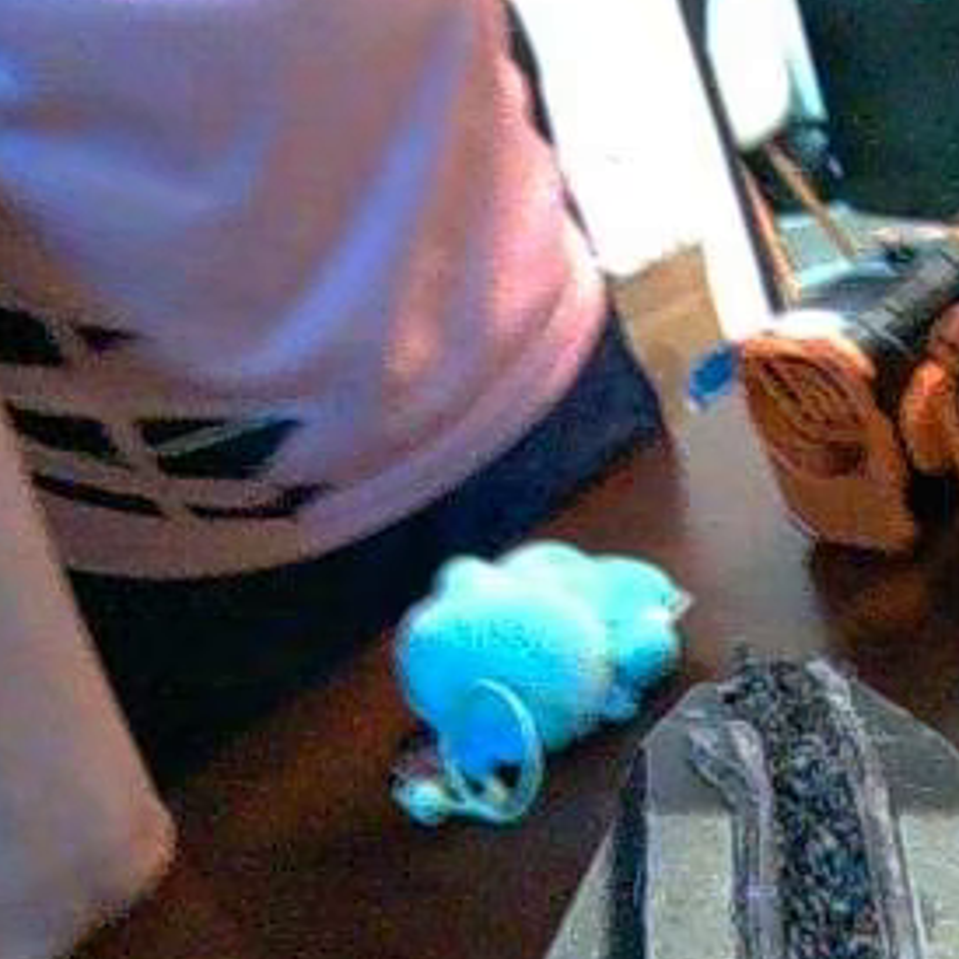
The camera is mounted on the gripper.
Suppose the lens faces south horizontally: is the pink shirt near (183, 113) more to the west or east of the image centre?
East
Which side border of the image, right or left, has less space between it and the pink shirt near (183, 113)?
Left
